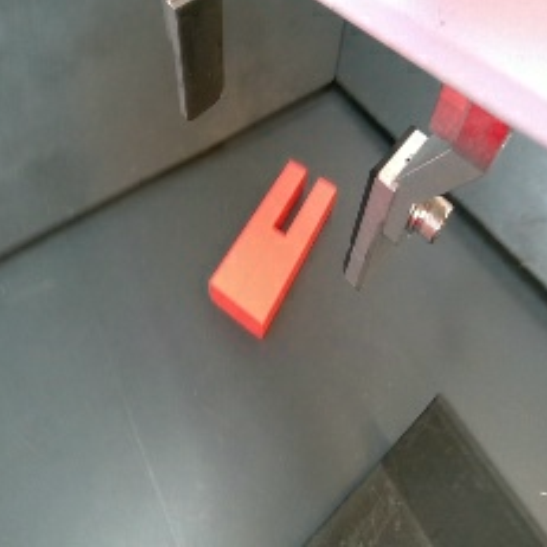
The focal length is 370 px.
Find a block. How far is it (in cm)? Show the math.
Pixel: (259, 271)
Edge pixels: (232, 317), (304, 186)
Apparent span = sqrt((304 - 232)^2 + (317 - 186)^2) = 149 px
Actual span ≈ 10.2 cm
Depth = focal length * actual span / apparent span = 370 * 10.2 / 149 = 25.3 cm
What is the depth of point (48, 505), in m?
0.183
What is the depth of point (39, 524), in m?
0.180
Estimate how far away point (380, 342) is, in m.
0.229
